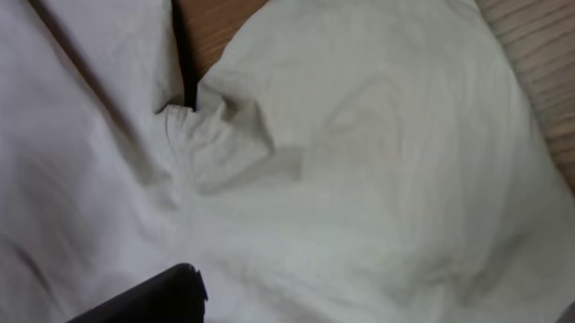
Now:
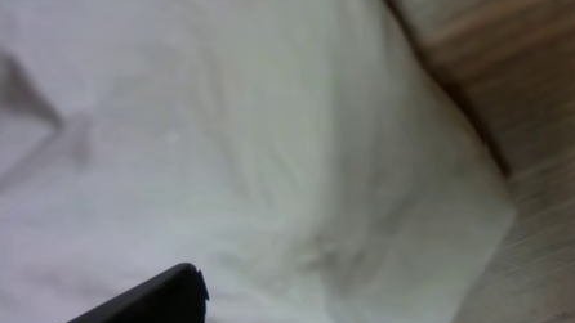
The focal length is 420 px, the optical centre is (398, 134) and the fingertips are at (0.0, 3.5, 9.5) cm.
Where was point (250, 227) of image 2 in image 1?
[391, 245]
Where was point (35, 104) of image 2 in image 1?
[264, 135]
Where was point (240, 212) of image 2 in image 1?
[385, 233]
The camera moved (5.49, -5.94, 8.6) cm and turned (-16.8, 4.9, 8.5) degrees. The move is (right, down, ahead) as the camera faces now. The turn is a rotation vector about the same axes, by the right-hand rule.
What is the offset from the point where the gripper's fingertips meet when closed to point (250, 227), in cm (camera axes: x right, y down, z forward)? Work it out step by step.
In image 1: (391, 245)
Lens distortion: small
Corrected for the turn = (391, 245) rotated by (16.8, -4.9, -8.5) degrees = (363, 122)
Parallax in x = 363 - 250 = 113 px
Pixels from centre = 363 - 398 = -35 px
Depth = (focal length × move right - pixels from centre × move ahead) / parallax = (420 × 5.49 - (-35) × 8.6) / 113 = (2305.8 - (-301)) / 113 = 2606.8 / 113 = 23.1 cm
Right of the camera = (x - centre x) × depth / focal length = (250 - 398) × 23.1 / 420 = -8.1 cm
Down from the camera = (y - centre y) × depth / focal length = (227 - 134) × 23.1 / 420 = 5.1 cm
From the fingertips = (right, down, depth) - fingertips = (-8.1, 5.1, 23.1) - (0.0, 3.5, 9.5) = (-8.1, 1.6, 13.6) cm
If I closed now, would that point be between the fingertips? no
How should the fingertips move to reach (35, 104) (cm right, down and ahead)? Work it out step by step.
In image 1: (264, 135)
Lens distortion: small
Corrected for the turn = (264, 135) rotated by (16.8, -4.9, -8.5) degrees = (209, 31)
Parallax in x = 209 - 35 = 174 px
Pixels from centre = 209 - 398 = -189 px
Depth = (focal length × move right - pixels from centre × move ahead) / parallax = (420 × 5.49 - (-189) × 8.6) / 174 = (2305.8 - (-1625.4)) / 174 = 3931.2 / 174 = 22.6 cm
Right of the camera ≈ -19.8 cm
Down from the camera ≈ -1.6 cm
From the fingertips = (right, down, depth) - fingertips = (-19.8, -1.6, 22.6) - (0.0, 3.5, 9.5) = (-19.8, -5.1, 13.1) cm
If I closed now, would that point be between the fingertips? no
